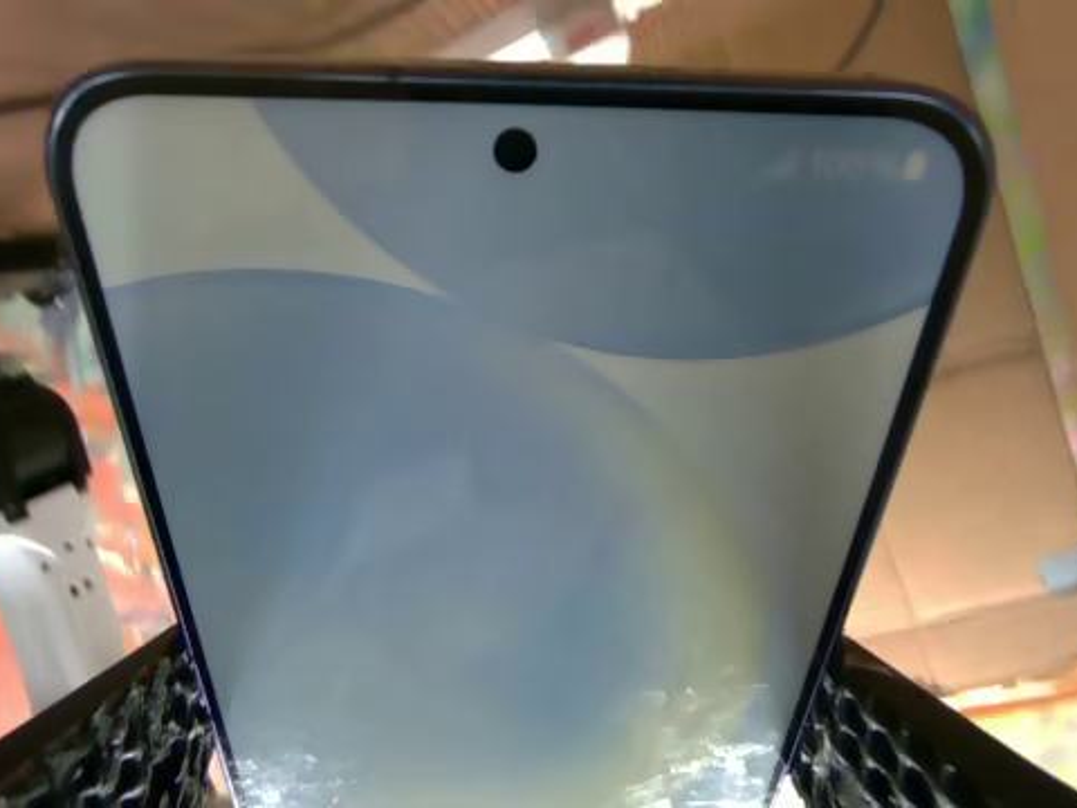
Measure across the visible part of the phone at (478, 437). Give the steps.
Physical span ≈ 7.4 cm
Endpoints: (126, 435), (907, 441)
Apparent span = sqrt((907 - 126)^2 + (441 - 435)^2) = 781 px
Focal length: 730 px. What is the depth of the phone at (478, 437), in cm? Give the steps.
Distance = focal length * physical span / apparent span = 730 * 7.4 / 781 = 6.9 cm
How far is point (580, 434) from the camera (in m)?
0.069
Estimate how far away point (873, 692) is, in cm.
7.7
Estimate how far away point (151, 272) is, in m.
0.062
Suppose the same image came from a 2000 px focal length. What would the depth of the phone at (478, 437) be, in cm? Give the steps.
Distance = focal length * physical span / apparent span = 2000 * 7.4 / 781 = 19.0 cm
